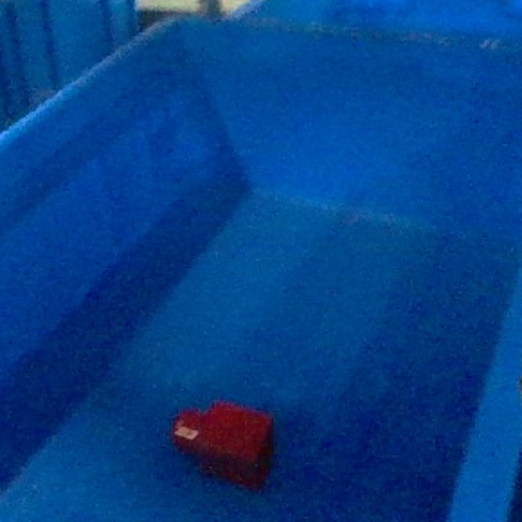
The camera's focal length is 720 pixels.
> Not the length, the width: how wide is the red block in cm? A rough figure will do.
6
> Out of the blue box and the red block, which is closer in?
red block
